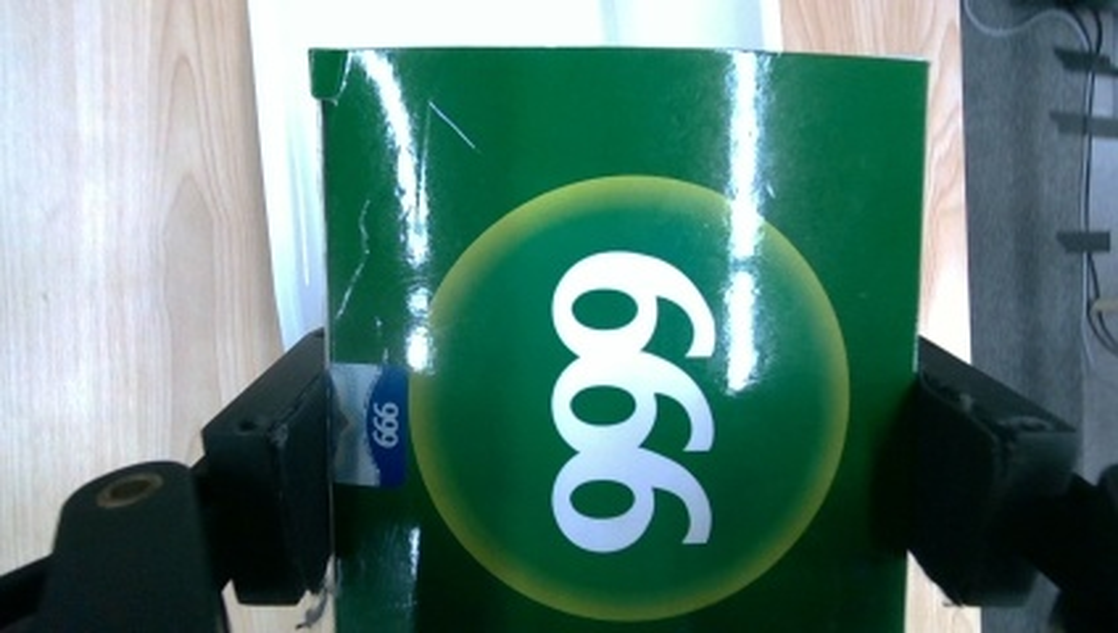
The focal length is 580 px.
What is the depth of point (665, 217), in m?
0.073
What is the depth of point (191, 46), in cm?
28.3
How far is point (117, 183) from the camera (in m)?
0.276
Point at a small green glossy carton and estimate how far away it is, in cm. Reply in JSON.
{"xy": [623, 217], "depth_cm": 7.3}
